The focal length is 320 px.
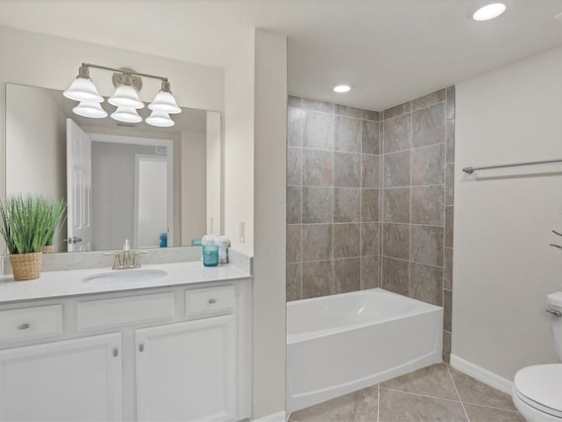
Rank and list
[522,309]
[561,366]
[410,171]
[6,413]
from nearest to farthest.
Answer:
[6,413]
[561,366]
[522,309]
[410,171]

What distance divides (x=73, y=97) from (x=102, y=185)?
21.9 inches

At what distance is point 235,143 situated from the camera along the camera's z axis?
6.96 ft

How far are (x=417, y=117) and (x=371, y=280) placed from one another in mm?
1693

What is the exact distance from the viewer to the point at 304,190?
3004 mm

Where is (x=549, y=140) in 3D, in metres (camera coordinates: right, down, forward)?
(1.72, -0.45, 2.07)

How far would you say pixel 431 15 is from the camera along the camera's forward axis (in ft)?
5.57

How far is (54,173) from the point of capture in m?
1.93

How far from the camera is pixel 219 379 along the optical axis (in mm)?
1783

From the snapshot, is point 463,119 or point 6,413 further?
point 463,119

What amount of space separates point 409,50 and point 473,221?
1.38 meters

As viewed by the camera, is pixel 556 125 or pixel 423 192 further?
pixel 423 192

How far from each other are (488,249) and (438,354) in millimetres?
1027

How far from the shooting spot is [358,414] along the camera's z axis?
209 centimetres

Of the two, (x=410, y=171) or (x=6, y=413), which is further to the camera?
(x=410, y=171)

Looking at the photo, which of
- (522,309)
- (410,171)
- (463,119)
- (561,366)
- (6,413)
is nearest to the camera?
(6,413)

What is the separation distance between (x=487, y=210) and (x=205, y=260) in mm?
2093

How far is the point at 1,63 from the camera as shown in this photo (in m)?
1.80

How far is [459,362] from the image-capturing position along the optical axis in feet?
8.61

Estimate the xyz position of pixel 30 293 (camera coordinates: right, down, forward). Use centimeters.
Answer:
(-116, 38, 146)

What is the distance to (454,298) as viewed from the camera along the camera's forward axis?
8.76ft

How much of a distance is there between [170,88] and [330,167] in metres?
1.62

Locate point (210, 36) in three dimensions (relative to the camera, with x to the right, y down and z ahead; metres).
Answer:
(-0.42, -1.04, 1.89)
